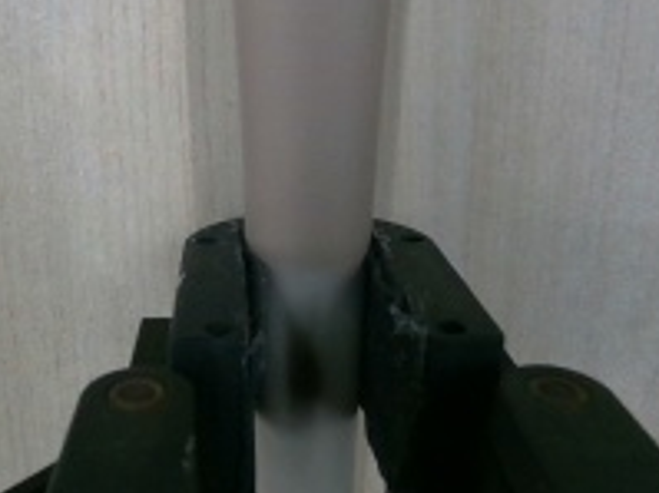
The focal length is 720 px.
> Is the point at <306, 81> at less than 6 centimeters from the camera?
Nope.
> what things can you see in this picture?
a black gripper, a pale rod, a light grainy surface
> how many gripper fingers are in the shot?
there are two gripper fingers.
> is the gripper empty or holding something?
holding something
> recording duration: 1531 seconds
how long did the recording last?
the recording lasted 1531 seconds.
> Is the spot at <435, 163> more distant from the camera than 5.4 centimeters?
Yep.
